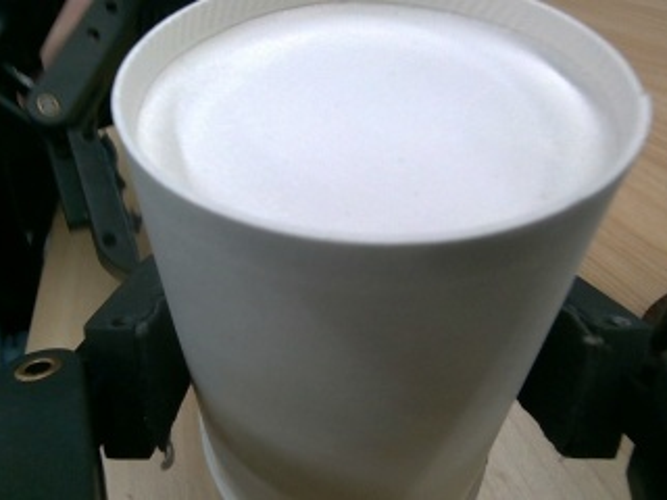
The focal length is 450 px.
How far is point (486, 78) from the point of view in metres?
0.065

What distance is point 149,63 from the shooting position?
60 millimetres

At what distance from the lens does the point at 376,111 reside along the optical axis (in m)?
0.060

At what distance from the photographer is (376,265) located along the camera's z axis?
0.132ft

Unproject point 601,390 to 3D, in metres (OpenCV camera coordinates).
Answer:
(0.041, 0.022, 0.072)

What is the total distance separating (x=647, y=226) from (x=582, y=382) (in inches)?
8.78

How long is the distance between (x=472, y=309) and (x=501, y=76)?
0.123ft

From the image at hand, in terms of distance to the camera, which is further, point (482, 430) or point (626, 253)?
point (626, 253)

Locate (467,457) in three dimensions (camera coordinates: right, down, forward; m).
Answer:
(0.022, 0.033, 0.074)

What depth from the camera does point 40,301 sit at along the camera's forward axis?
0.281 meters

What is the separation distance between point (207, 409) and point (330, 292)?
0.042 m

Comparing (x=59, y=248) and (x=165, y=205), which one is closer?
(x=165, y=205)

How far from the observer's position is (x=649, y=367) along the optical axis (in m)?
0.071

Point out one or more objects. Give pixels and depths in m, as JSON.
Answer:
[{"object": "cup", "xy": [365, 303], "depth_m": 0.044}]

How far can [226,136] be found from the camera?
57 mm

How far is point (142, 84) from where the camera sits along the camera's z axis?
0.193 feet

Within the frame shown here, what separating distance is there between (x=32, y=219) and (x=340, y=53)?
0.395 m

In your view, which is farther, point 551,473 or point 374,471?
point 551,473
